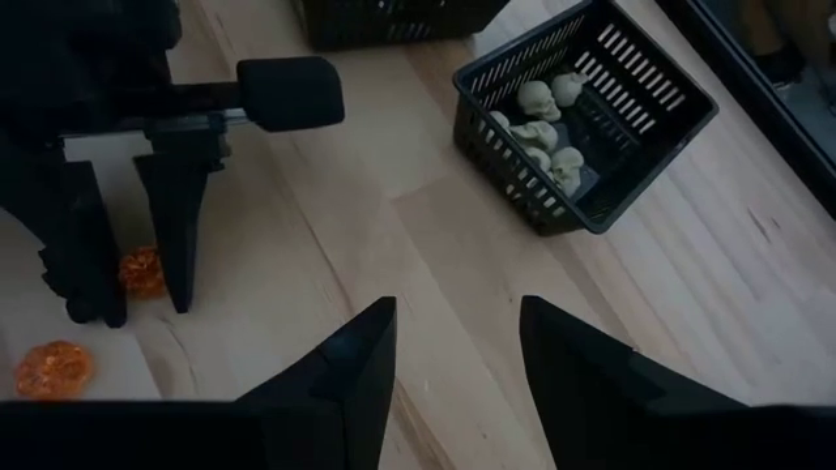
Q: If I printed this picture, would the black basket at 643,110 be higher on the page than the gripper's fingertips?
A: yes
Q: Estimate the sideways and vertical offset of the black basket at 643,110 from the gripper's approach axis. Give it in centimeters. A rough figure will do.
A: 15 centimeters right / 3 centimeters up
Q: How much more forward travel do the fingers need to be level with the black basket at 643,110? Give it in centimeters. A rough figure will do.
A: ~22 centimeters
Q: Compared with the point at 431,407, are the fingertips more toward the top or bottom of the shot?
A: top
